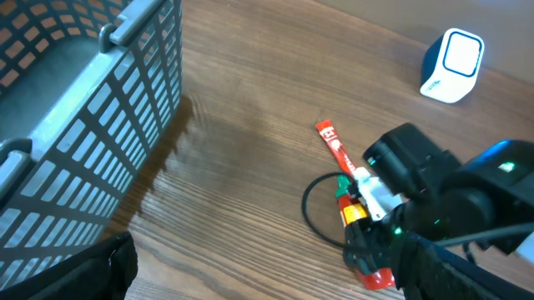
measured fingertip distance to the bottle at (375, 277) = 0.34m
fingertip-to-thin red tube at (334, 143) distance = 0.42m
